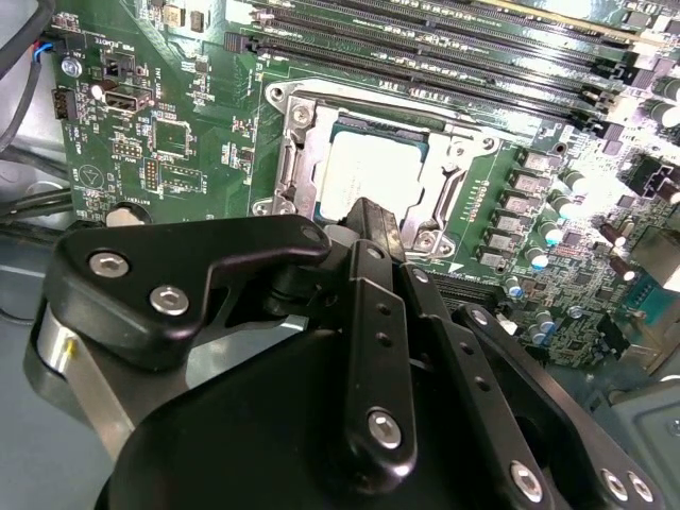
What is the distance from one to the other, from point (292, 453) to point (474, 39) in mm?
162

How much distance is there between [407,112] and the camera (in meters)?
0.179

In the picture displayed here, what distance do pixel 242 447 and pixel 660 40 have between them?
0.640 feet

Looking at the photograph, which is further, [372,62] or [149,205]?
[149,205]

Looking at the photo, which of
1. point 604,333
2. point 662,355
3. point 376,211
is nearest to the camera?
point 376,211

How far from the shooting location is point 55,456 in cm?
15.7

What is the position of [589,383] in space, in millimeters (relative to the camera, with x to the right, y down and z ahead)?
(150, 79, 250)

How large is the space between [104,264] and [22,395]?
0.147 meters

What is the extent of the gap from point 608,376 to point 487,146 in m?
0.160

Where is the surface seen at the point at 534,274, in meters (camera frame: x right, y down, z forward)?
(0.103, 0.012, 0.221)

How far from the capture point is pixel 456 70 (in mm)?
169

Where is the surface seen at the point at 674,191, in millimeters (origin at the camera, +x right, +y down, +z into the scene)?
(147, -26, 182)

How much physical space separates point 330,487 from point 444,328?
49 millimetres

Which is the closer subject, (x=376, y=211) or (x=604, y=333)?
(x=376, y=211)

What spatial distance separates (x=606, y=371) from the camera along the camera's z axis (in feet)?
0.801

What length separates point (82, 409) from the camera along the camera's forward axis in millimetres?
78

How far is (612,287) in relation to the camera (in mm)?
223

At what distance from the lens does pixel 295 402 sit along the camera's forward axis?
0.236 ft

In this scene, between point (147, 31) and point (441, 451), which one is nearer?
point (441, 451)

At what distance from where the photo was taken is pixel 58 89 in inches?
7.11

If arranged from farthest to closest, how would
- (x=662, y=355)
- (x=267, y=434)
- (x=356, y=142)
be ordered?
(x=662, y=355)
(x=356, y=142)
(x=267, y=434)

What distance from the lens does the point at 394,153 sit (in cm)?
18.3

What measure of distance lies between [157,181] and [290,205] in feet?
0.220
